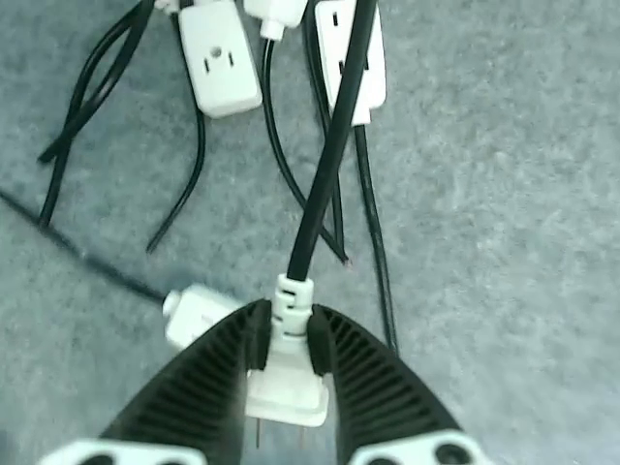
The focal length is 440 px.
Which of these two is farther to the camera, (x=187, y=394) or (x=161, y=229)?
(x=161, y=229)

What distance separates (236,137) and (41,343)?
15.8 centimetres

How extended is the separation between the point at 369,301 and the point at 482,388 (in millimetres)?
77

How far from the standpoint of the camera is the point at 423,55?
0.732 ft

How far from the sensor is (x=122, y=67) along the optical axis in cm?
19.9

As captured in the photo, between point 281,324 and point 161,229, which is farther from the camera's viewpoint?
point 161,229

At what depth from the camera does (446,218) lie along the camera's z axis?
0.229 meters

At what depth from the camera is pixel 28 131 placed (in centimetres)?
23.2

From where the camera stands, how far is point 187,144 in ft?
0.754

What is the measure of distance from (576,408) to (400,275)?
0.119 m

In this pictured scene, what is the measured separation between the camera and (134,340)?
24.1 centimetres

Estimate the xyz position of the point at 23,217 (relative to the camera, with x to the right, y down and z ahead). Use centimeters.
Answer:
(-16.0, -0.8, 23.6)

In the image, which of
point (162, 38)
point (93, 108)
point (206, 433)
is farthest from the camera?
point (162, 38)

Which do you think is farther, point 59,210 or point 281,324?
point 59,210

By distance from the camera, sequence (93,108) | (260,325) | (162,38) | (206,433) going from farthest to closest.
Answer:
(162,38), (93,108), (260,325), (206,433)

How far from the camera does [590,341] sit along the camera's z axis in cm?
23.2

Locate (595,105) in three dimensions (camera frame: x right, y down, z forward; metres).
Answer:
(0.139, -0.065, 0.222)

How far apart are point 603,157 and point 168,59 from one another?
0.229 m

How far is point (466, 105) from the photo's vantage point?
0.224 m

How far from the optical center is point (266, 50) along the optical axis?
21.9cm

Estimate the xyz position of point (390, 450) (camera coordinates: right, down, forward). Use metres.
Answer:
(0.012, 0.038, 0.077)

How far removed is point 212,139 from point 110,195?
2.45 inches

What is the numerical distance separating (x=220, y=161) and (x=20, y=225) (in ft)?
0.376
